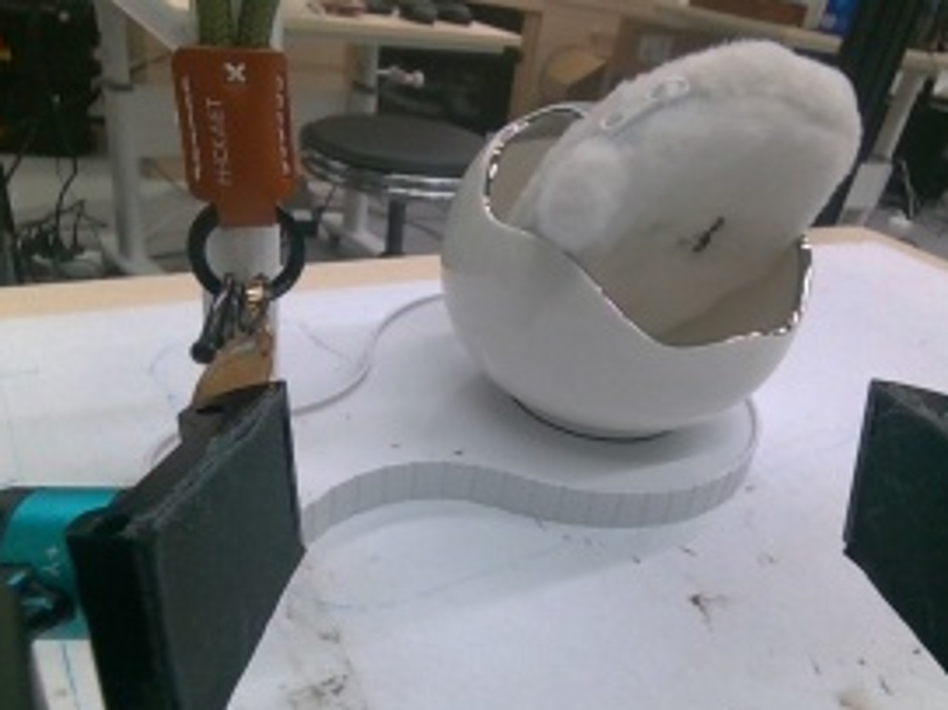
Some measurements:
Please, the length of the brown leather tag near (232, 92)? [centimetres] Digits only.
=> 4.0
